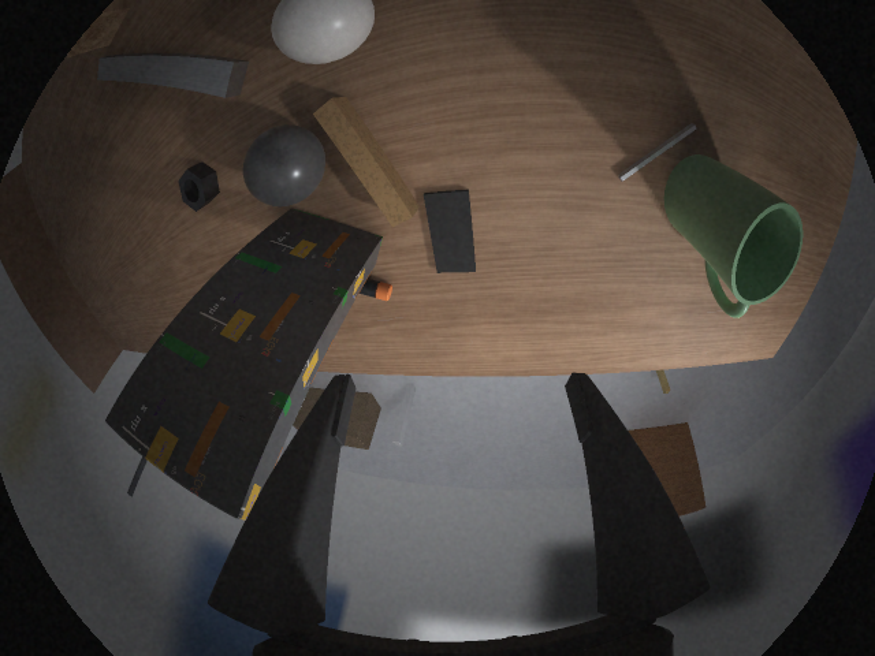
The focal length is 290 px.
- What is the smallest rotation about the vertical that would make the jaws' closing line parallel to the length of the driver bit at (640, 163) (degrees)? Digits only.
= 48
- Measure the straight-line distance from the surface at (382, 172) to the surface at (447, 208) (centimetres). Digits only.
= 5
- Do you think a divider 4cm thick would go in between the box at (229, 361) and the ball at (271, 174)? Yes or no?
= no
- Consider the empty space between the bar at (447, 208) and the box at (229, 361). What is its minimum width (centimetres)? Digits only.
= 4
